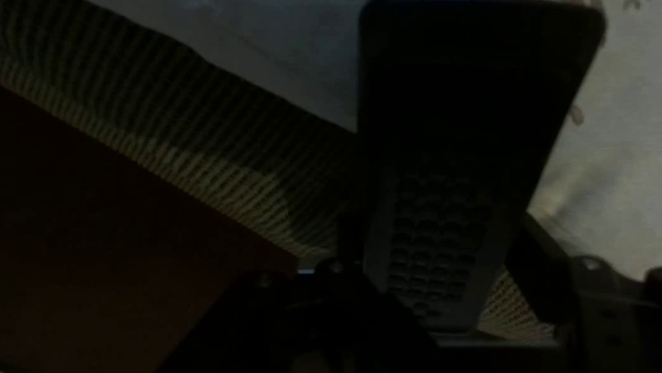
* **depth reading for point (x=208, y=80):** 0.19 m
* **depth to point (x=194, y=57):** 0.18 m
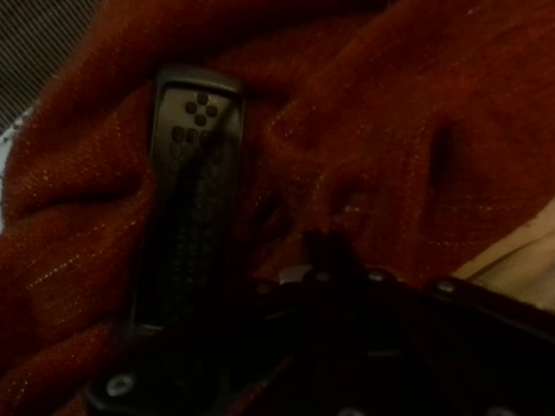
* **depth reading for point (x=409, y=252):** 0.19 m
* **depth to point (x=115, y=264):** 0.21 m
